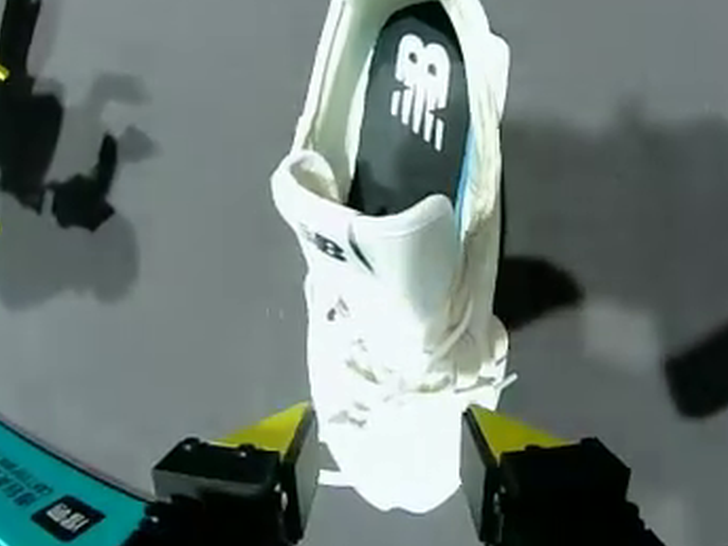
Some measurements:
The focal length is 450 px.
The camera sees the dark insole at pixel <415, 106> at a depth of 21.5 centimeters.
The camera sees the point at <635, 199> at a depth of 22.5 centimeters.
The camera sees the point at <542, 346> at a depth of 24.7 centimeters.
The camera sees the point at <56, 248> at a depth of 34.5 centimeters.
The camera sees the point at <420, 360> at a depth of 17.9 centimeters.
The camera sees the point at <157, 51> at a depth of 29.9 centimeters.
